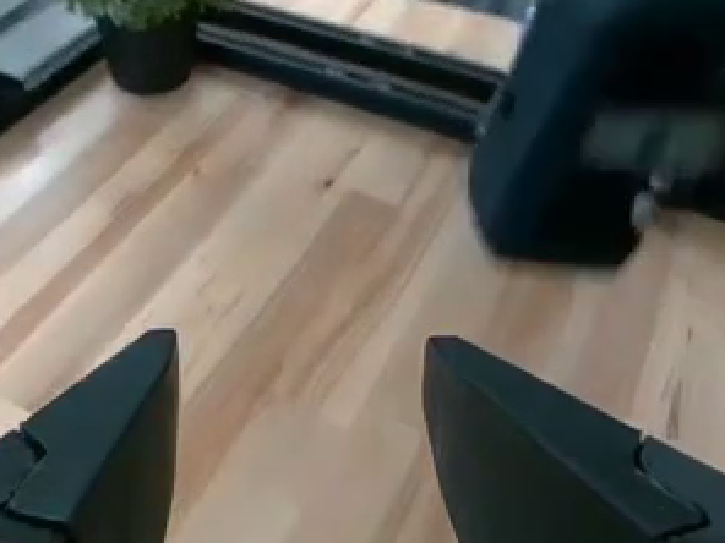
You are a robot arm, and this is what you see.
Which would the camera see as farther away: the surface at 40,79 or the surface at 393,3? Of the pair the surface at 40,79 and the surface at 393,3, the one farther out is the surface at 393,3.
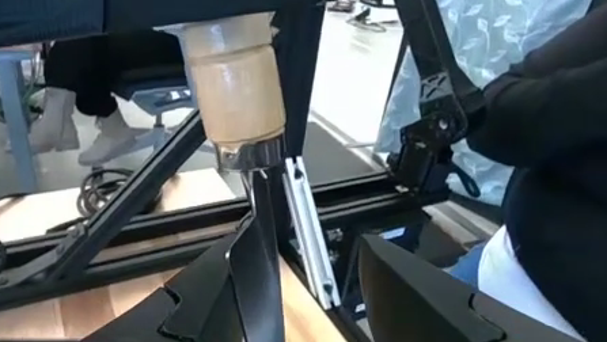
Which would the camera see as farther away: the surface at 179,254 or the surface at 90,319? Of the pair the surface at 179,254 and the surface at 90,319, the one farther out is the surface at 179,254.
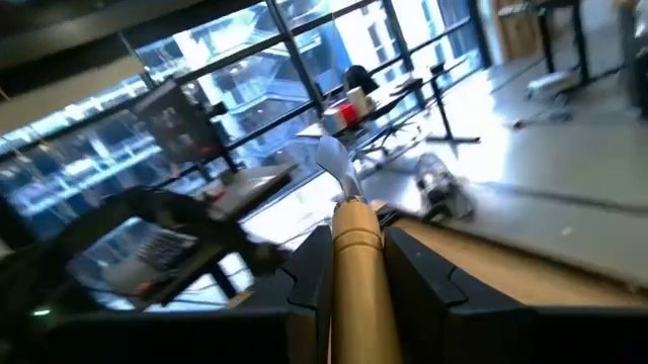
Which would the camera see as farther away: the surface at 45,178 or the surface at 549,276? Of the pair the surface at 45,178 and the surface at 549,276, the one farther out is the surface at 45,178.
